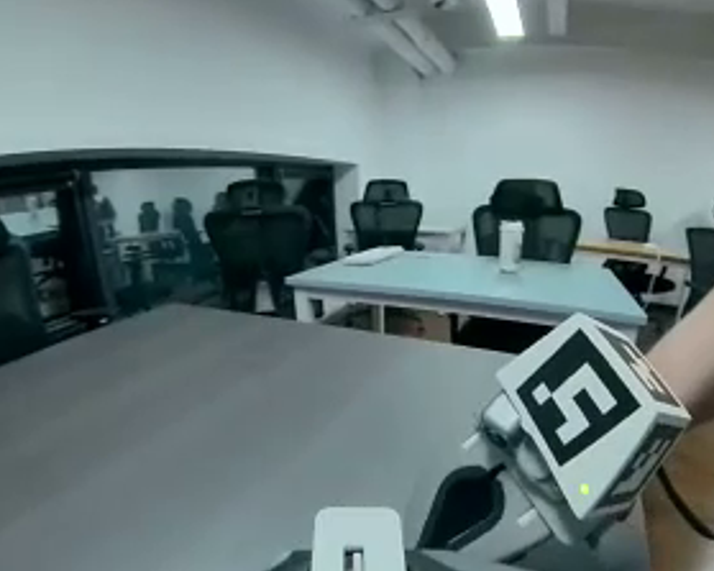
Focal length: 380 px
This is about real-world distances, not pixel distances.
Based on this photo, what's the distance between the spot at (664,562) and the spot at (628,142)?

11.3 ft

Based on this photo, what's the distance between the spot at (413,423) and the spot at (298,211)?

4.9 ft

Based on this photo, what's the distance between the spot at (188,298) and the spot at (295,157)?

4.3 ft

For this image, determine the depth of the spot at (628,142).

10.2 ft

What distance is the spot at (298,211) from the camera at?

6.0 ft

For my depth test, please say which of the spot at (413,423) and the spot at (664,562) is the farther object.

The spot at (664,562)

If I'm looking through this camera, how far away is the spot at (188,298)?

7.5 ft

